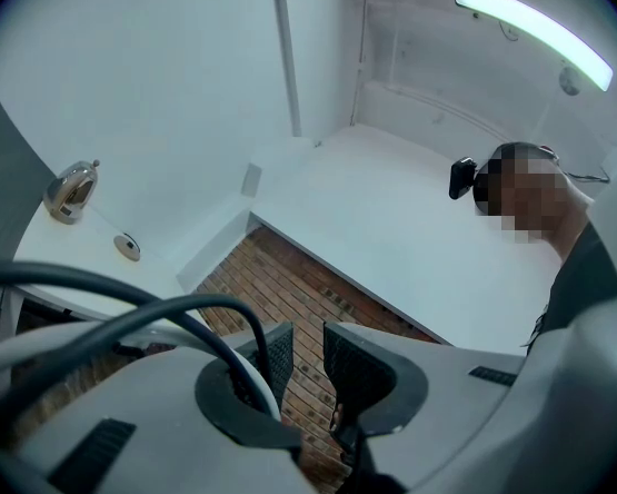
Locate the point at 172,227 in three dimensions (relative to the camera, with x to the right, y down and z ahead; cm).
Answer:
(-79.8, -10.9, 82.9)

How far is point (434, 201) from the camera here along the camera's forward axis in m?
1.088

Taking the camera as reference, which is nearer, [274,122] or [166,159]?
[166,159]

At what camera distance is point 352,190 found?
3.757 feet

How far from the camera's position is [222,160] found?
0.877 metres

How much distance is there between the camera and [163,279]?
0.730 meters

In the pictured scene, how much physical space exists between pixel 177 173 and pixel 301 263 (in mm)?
878

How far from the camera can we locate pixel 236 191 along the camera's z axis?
1092mm

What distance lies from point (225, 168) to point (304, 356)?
1180 mm

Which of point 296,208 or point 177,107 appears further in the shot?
point 296,208

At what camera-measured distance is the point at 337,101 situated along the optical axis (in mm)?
1268

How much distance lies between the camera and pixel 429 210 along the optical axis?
3.437ft

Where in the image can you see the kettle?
[70,191]

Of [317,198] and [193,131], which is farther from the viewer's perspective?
[317,198]

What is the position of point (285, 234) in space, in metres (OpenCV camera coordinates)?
(-0.141, -0.077, 1.002)

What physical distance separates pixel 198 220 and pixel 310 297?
85.2cm

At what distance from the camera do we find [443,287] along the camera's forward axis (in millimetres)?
801

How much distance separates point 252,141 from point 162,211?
703 mm
